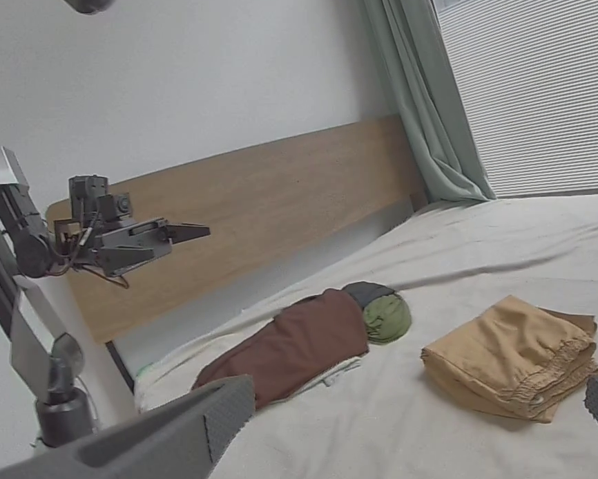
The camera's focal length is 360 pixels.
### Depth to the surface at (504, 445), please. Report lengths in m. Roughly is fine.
about 0.37 meters

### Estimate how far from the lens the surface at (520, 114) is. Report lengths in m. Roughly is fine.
about 1.22 meters

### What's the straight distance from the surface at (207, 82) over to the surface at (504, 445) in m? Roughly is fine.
about 1.28 meters

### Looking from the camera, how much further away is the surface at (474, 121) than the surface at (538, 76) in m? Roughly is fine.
about 0.29 meters

